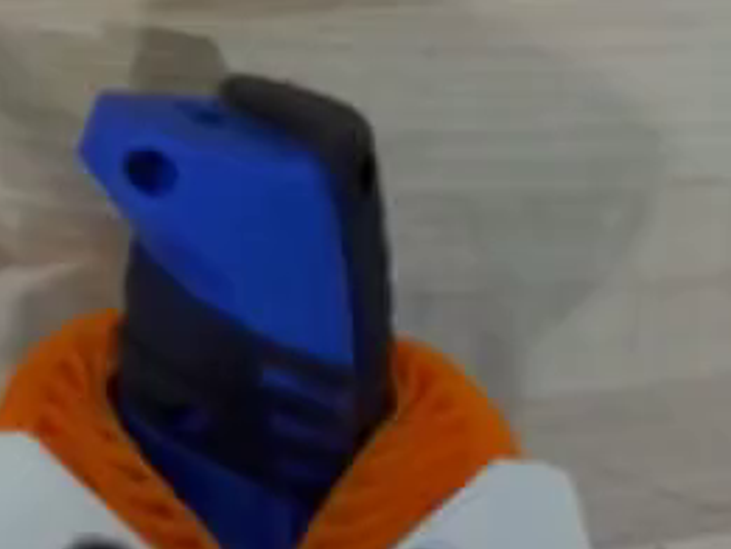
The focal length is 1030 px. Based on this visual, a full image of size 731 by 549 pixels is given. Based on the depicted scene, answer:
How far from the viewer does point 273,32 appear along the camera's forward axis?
0.203 metres

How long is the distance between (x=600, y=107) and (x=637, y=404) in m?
0.071

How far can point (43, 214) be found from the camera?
0.651ft

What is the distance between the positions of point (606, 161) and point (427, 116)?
43 millimetres

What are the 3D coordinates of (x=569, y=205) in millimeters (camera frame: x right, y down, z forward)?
(44, -15, 232)

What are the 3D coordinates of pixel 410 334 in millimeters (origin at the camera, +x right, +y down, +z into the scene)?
(9, 13, 229)

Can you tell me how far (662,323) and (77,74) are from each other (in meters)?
0.143

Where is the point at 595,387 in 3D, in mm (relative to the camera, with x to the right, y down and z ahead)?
(52, 26, 246)

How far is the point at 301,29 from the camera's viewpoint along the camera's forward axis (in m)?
0.204

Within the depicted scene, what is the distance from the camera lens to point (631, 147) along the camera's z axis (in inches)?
9.16

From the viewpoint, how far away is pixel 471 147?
22.2cm

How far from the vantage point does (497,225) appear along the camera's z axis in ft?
0.749

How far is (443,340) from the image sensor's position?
23.1 cm

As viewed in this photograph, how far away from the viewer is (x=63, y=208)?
7.84 inches

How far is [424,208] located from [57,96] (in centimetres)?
8.0

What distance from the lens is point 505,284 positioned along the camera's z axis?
23.2 cm

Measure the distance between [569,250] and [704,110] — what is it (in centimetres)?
4.1
